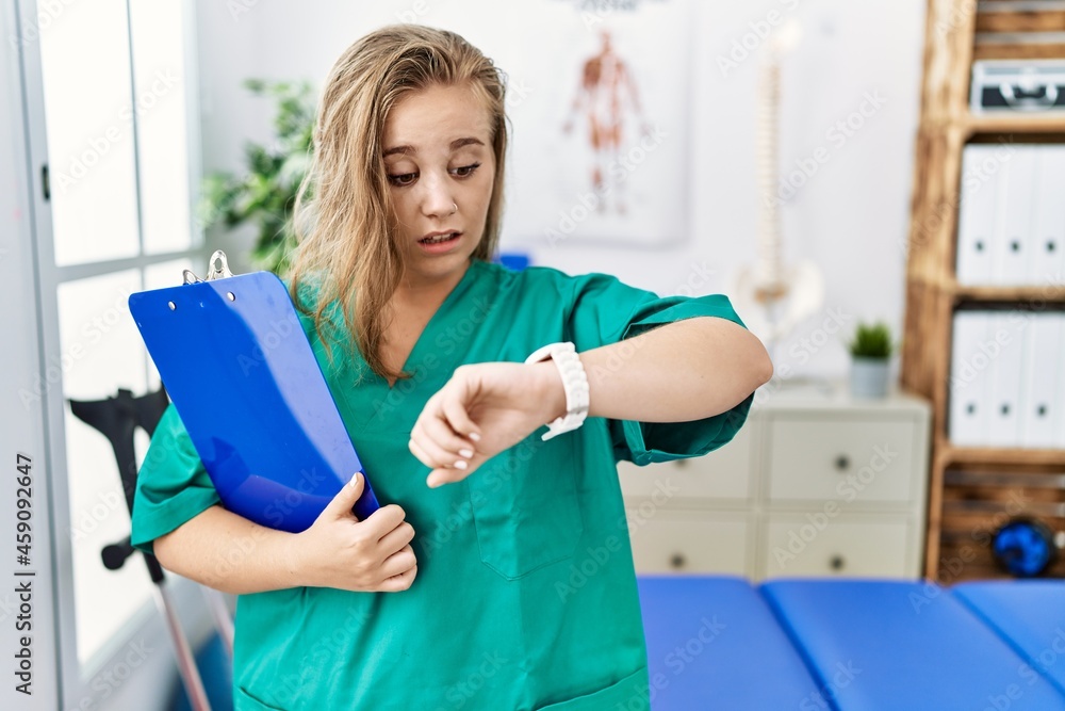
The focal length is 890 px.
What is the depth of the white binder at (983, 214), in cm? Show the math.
Edge pixels: (984, 145), (976, 284)
Real size ≈ 36.2 cm
Apparent size = √((984 − 976)² + (284 − 145)²) = 139 px
Distance = focal length × real size ÷ apparent size = 890 × 36.2 ÷ 139 = 231.8 cm
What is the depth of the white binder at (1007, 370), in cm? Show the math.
Edge pixels: (1010, 311), (1002, 446)
Real size ≈ 35.8 cm
Apparent size = √((1010 − 1002)² + (446 − 311)²) = 135 px
Distance = focal length × real size ÷ apparent size = 890 × 35.8 ÷ 135 = 236.0 cm
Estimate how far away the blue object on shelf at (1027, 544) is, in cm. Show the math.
Edge pixels: (990, 547), (1055, 547)
Real size ≈ 17.7 cm
Apparent size = 1055 − 990 = 65 px
Distance = focal length × real size ÷ apparent size = 890 × 17.7 ÷ 65 = 242.4 cm
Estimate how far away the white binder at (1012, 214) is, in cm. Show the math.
Edge pixels: (1019, 144), (1011, 284)
Real size ≈ 36.2 cm
Apparent size = √((1019 − 1011)² + (284 − 144)²) = 140 px
Distance = focal length × real size ÷ apparent size = 890 × 36.2 ÷ 140 = 230.1 cm
